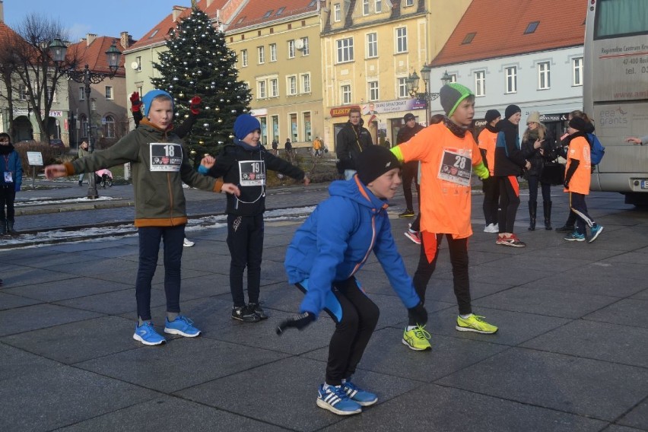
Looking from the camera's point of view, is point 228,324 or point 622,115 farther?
point 622,115

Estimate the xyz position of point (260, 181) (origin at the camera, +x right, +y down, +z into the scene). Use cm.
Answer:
(-56, -30, 678)

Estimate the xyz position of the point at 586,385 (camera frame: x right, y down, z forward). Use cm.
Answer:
(155, 101, 458)

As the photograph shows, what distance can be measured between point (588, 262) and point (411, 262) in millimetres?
2111

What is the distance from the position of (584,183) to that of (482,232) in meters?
1.93

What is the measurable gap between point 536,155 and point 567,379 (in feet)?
26.8

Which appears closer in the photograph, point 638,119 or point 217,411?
point 217,411

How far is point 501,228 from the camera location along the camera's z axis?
11.0 metres

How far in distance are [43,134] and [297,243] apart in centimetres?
6331

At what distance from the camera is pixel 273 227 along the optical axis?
553 inches

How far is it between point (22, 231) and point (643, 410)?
41.3ft

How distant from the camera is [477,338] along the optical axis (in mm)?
5773

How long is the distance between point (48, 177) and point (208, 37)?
26547 mm

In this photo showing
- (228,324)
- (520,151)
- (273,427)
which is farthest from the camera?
(520,151)

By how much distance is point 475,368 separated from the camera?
16.4 feet

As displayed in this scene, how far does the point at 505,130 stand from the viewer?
11.1 metres

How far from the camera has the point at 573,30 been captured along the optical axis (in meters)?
48.5

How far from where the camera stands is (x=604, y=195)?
836 inches

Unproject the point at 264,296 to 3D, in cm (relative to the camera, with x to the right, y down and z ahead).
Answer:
(-60, 80, 774)

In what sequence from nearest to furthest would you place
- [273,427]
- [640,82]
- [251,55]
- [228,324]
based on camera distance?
[273,427] → [228,324] → [640,82] → [251,55]

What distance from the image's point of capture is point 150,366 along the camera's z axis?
529 cm

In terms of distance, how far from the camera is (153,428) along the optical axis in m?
4.05

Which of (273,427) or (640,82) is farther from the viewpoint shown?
(640,82)
